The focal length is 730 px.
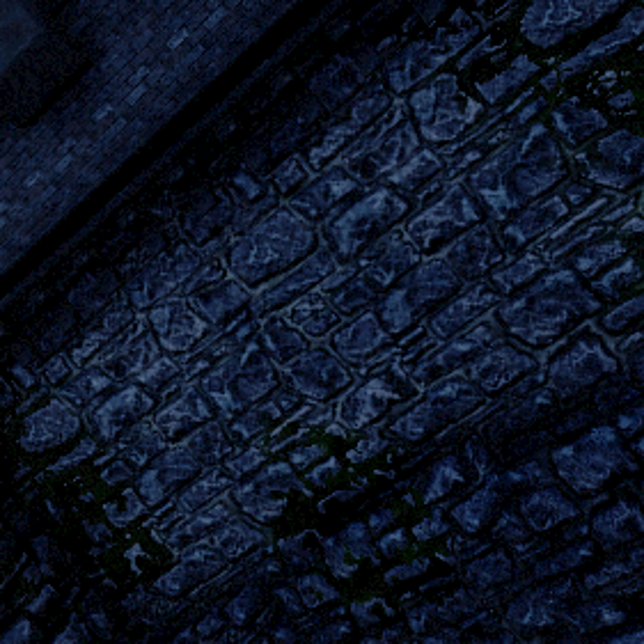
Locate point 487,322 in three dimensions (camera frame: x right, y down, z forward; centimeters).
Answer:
(218, -10, 1037)

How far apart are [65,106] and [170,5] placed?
6.83 ft

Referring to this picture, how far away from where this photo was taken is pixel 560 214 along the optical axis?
965 centimetres

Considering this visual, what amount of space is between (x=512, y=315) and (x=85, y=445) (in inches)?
274

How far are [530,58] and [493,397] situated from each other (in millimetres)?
4628

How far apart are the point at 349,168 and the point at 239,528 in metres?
6.02

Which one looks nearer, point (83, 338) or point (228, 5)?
point (228, 5)

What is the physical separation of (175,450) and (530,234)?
6.28 meters

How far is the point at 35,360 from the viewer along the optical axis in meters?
11.7

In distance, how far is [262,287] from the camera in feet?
35.0

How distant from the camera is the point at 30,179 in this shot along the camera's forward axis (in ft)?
32.7

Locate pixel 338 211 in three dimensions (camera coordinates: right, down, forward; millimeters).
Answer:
(196, -1559, 10050)

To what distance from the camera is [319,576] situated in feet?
39.4

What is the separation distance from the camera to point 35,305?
10907mm

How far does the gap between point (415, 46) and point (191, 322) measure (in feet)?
16.8

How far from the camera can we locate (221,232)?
410 inches

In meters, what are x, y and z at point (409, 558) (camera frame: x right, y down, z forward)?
(1.14, 3.15, 11.32)

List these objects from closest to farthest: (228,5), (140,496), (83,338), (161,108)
1. (228,5)
2. (161,108)
3. (83,338)
4. (140,496)

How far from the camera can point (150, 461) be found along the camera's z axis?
12087 mm

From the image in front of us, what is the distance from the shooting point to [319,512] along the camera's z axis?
11.9 m

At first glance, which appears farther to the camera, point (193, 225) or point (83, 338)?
point (83, 338)

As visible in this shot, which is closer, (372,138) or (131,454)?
(372,138)

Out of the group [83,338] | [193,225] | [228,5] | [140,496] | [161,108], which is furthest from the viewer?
[140,496]
